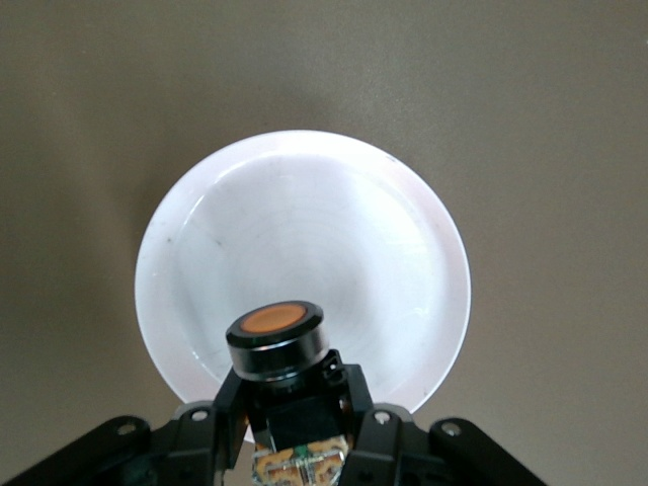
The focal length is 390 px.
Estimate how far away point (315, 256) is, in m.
0.227
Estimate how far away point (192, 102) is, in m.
0.213
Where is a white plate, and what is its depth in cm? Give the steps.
Position in the image: (314, 217)
Edges: (138, 261), (469, 276)
Apparent size = √((469 - 138)² + (276 - 261)²) = 331 px
Real size ≈ 18.0 cm
Distance from the camera = focal length · real size / apparent size = 390 · 18.0 / 331 = 21.2 cm
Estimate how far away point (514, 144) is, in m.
0.217
